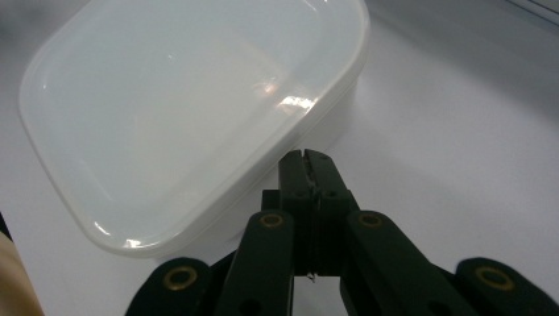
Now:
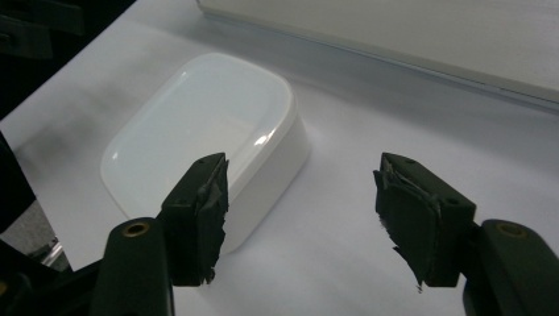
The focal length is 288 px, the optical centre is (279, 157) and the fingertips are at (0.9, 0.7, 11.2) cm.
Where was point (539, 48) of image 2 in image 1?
out of view
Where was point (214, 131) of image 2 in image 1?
[213, 62]
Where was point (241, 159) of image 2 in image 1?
[266, 131]
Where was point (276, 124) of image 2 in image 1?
[329, 80]
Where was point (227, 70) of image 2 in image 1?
out of view
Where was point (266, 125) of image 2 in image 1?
[311, 77]
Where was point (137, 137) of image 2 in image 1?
[82, 55]
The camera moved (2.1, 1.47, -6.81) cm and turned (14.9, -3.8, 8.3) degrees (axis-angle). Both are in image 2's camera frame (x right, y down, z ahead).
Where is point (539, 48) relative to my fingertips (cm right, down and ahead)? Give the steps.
Match in image 1: out of view, so can't triangulate
Estimated depth ≈ 18.5 cm
Right of the camera ≈ 16.9 cm
Down from the camera ≈ -7.1 cm
From the fingertips = (right, down, depth) − fingertips = (16.9, -7.1, 18.5) − (0.9, 0.7, 11.2) = (16.0, -7.8, 7.3) cm
Would closing now pinch that exact spot? no
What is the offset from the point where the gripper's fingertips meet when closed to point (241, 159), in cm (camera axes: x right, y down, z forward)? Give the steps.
Match in image 1: (266, 131)
Lens distortion: small
Without the rotation = (266, 131) rotated by (-14.9, 3.8, -8.3) degrees = (287, 207)
Shift in y = 207 − 159 = 48 px
Pixels from centre = 207 − 157 = 50 px
Depth = (focal length × move down − pixels from centre × move ahead) / shift = (288 × 1.47 − 50 × (-6.81)) / 48 = (423.36 − (-340.5)) / 48 = 763.86 / 48 = 15.9 cm
Right of the camera = (x − centre x) × depth / focal length = (241 − 279) × 15.9 / 288 = -2.1 cm
Down from the camera = (y − centre y) × depth / focal length = (159 − 157) × 15.9 / 288 = 0.1 cm
From the fingertips = (right, down, depth) − fingertips = (-2.1, 0.1, 15.9) − (0.9, 0.7, 11.2) = (-3.0, -0.6, 4.7) cm
Would closing now pinch that exact spot? no
